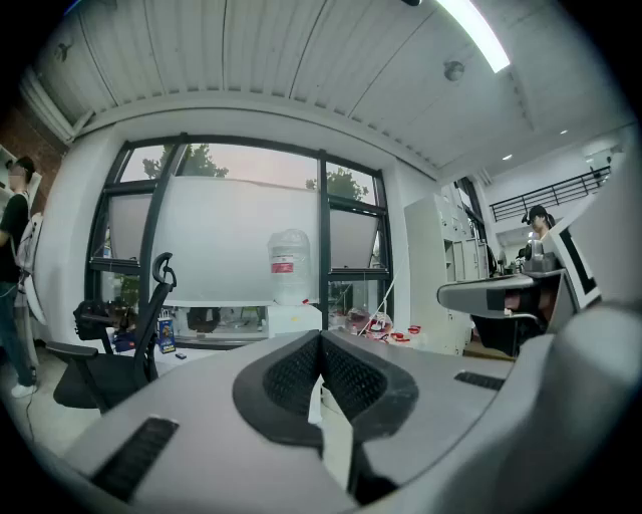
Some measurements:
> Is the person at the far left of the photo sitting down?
No, the person at the far left is standing.
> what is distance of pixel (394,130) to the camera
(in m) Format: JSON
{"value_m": 1.55}
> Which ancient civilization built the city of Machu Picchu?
Machu Picchu was built by the Inca civilization.
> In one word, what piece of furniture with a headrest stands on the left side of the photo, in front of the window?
Chair
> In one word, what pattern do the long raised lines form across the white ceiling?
Stripes
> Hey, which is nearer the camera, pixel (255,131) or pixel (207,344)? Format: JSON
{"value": "pixel (207,344)"}
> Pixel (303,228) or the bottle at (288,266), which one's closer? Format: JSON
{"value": "bottle at (288,266)"}
